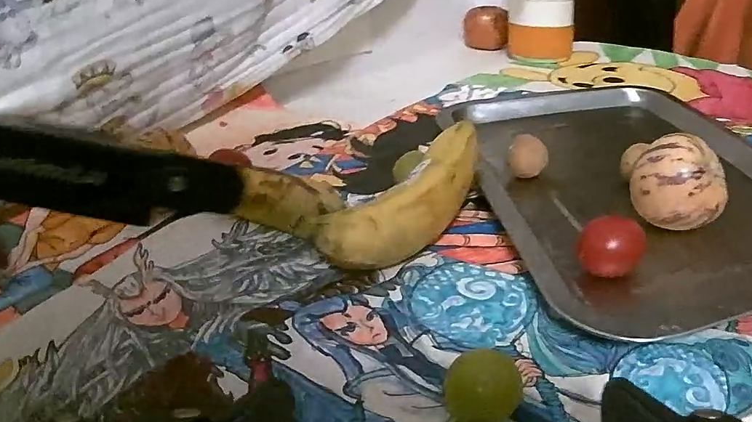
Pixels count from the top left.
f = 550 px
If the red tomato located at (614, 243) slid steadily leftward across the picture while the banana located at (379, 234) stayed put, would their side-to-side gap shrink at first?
yes
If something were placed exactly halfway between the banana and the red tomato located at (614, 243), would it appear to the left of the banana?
no
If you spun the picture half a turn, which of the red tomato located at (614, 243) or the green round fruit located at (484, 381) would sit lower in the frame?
the red tomato
